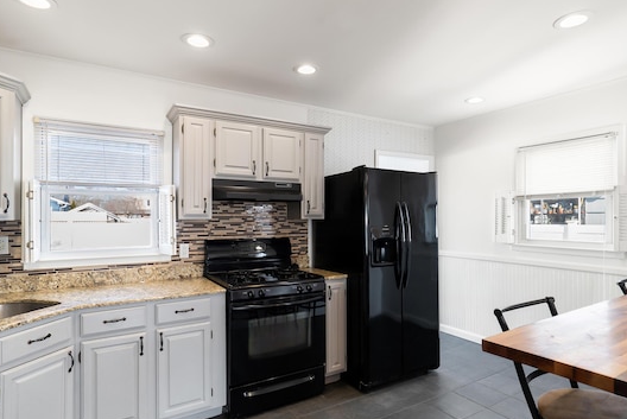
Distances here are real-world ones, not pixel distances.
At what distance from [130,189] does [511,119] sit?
362 cm

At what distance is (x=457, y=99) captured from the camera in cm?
353

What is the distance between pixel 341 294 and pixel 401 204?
929mm

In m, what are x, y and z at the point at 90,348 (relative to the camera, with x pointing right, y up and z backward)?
(-1.30, -0.81, -2.20)

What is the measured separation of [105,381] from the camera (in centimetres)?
223

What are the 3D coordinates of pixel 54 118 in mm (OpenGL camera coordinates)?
(-1783, 627, -2648)

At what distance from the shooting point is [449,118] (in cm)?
422

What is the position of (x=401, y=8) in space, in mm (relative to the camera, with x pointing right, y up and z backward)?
(482, 1086, -2045)

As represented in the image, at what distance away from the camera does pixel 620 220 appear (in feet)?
9.62

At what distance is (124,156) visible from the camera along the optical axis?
115 inches

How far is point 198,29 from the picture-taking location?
2274 millimetres

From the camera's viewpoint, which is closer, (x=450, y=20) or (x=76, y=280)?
(x=450, y=20)

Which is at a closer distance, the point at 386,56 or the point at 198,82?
the point at 386,56

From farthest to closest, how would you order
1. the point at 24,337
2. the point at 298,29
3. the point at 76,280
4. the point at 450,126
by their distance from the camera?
the point at 450,126 → the point at 76,280 → the point at 298,29 → the point at 24,337

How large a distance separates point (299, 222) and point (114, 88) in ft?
6.09

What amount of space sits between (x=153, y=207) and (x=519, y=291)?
11.4 ft

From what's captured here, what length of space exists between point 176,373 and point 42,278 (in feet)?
3.72

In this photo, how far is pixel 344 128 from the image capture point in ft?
13.1

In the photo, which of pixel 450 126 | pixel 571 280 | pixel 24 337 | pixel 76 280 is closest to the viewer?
pixel 24 337

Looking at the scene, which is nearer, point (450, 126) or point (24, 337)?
point (24, 337)

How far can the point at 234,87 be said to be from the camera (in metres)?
3.24

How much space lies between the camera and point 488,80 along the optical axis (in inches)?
120

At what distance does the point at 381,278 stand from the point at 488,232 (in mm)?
1624
